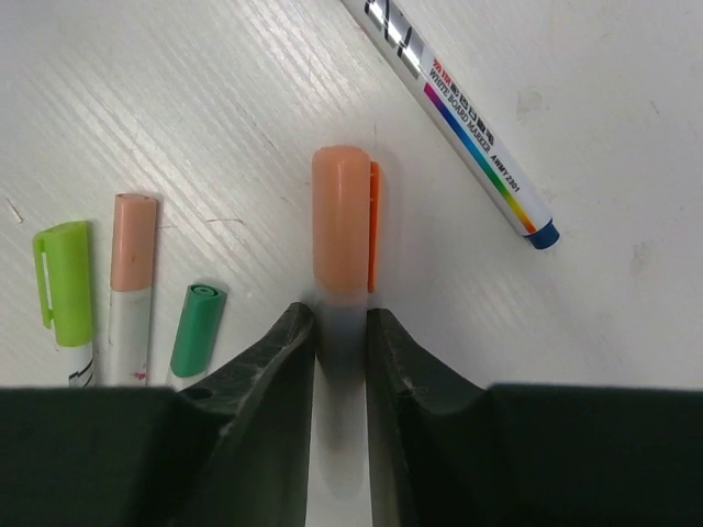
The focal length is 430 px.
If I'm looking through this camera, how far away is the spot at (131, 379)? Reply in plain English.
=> The spot at (131, 379) sits about 6.0 inches away.
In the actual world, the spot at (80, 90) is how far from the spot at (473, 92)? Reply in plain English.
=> roughly 4.8 inches
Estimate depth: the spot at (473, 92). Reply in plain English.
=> About 5.2 inches.
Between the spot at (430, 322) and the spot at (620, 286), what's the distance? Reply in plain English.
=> It's about 2.7 inches.
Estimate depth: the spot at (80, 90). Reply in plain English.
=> That's 5.2 inches.
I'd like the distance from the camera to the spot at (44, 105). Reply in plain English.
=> That's 5.2 inches.
